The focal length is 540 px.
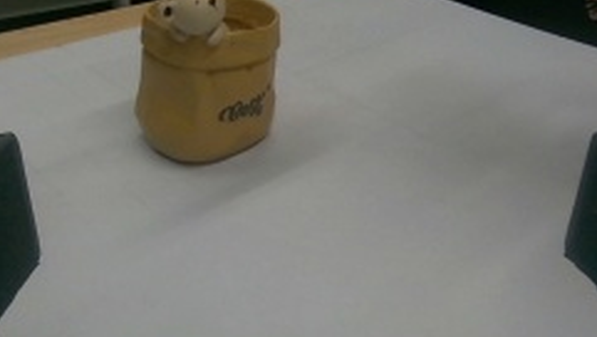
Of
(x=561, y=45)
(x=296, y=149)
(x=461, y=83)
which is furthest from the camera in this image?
(x=561, y=45)

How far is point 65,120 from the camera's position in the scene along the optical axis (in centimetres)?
33.9

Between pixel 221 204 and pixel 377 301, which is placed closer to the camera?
pixel 377 301

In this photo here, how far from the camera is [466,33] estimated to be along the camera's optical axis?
534 millimetres

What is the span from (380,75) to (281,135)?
0.13 m

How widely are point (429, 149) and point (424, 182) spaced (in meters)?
0.04

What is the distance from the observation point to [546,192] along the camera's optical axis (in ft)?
1.07

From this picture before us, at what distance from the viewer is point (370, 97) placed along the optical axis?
405 mm

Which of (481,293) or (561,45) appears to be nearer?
(481,293)

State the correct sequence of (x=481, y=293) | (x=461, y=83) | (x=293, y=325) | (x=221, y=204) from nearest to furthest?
(x=293, y=325)
(x=481, y=293)
(x=221, y=204)
(x=461, y=83)

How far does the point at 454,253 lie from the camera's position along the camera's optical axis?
273 millimetres

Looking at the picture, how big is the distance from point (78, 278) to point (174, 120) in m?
0.10

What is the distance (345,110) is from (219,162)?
0.365 feet

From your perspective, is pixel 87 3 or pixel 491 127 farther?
pixel 87 3

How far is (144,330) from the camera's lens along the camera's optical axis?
0.21 metres

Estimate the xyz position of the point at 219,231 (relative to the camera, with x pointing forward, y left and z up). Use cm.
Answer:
(26.8, 4.0, -3.2)

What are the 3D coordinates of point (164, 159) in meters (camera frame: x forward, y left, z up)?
(0.314, 0.079, 0.005)

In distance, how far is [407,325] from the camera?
0.23 meters

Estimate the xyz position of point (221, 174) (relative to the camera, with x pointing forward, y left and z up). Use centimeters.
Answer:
(30.7, 4.4, -0.4)

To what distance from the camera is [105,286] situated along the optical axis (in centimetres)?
23.1

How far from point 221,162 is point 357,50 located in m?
0.21

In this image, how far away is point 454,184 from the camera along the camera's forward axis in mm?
323

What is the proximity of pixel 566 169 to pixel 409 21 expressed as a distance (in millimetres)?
257
